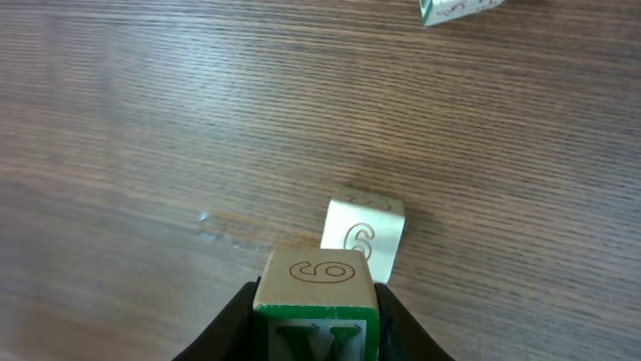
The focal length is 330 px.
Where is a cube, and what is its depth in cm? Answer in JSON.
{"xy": [316, 320], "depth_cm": 7.7}
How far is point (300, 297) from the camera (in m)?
0.078
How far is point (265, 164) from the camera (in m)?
0.165
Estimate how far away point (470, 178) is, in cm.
14.6
